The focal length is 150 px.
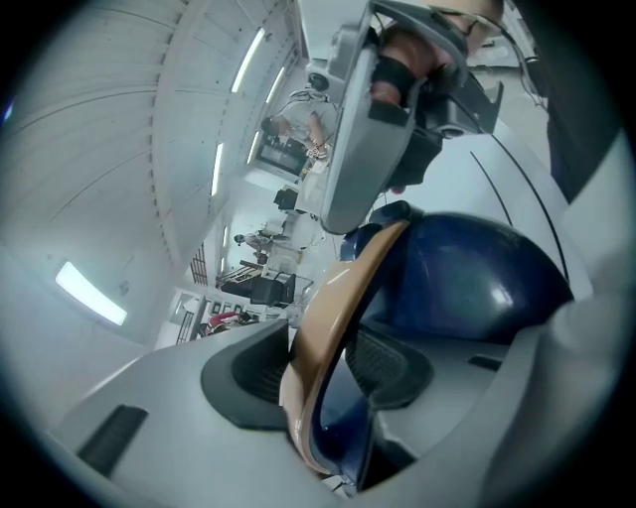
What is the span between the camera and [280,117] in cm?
128.7

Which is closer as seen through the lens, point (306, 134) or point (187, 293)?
point (306, 134)

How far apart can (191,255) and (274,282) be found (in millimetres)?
2404

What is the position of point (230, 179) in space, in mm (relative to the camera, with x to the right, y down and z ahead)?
(-2866, -2324, 4308)

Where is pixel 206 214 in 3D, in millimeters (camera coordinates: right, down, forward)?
(-3209, -995, 3734)

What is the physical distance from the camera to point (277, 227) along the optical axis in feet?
18.882

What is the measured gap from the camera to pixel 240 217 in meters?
5.327

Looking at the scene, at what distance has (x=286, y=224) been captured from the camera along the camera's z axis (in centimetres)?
551.3

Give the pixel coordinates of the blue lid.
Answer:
(468, 279)

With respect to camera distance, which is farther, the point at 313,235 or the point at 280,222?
the point at 280,222

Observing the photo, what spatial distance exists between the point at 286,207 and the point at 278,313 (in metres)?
2.323

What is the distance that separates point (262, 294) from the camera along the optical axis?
241.8cm

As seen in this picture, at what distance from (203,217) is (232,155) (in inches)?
82.83

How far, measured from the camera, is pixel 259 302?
7.615 ft

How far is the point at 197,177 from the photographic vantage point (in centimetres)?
252.5

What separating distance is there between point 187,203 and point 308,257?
2902mm

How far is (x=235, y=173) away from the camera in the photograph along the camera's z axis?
440.4 cm

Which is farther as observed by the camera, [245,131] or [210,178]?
[245,131]
